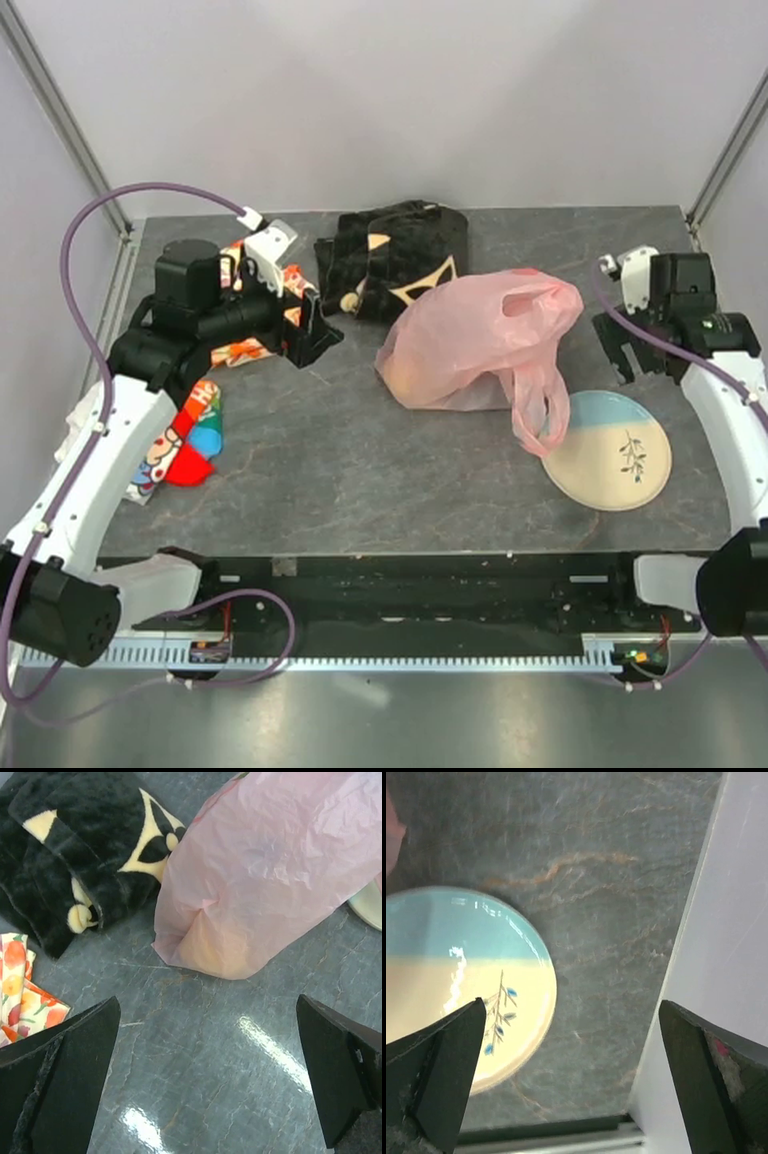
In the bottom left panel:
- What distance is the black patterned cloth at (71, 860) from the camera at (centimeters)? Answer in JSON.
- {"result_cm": 39.6}
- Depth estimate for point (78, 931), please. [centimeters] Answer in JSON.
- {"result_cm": 40.6}
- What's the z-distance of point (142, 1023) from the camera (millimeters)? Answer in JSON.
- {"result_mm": 412}
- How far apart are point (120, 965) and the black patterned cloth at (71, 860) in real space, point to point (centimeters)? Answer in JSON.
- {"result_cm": 14.7}
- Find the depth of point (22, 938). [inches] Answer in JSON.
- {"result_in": 15.8}
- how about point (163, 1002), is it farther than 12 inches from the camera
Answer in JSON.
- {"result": true}
